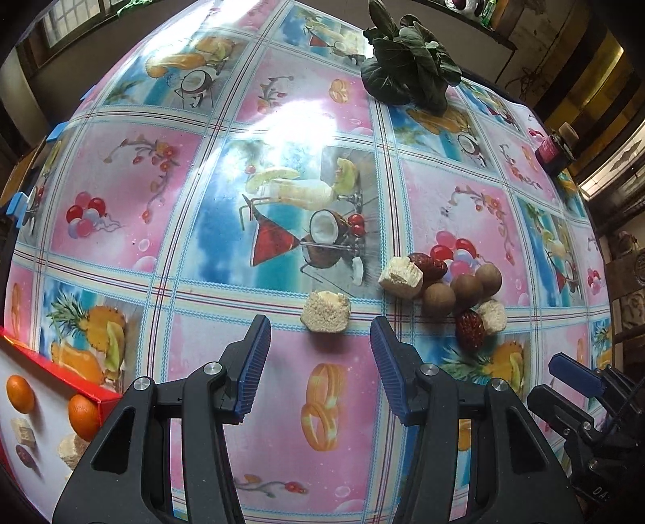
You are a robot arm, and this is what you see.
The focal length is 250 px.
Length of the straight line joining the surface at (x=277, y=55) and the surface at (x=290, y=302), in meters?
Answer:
~0.269 meters
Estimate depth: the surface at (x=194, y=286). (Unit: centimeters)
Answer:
Its depth is about 13.9 centimeters.
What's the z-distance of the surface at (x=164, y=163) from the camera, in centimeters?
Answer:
I'd say 16.2 centimeters.
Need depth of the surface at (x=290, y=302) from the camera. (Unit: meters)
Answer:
Depth: 0.142 meters.
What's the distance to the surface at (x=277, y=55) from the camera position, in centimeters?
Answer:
Estimated at 20.7 centimeters.
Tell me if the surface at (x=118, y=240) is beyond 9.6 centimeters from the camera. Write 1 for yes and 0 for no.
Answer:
1
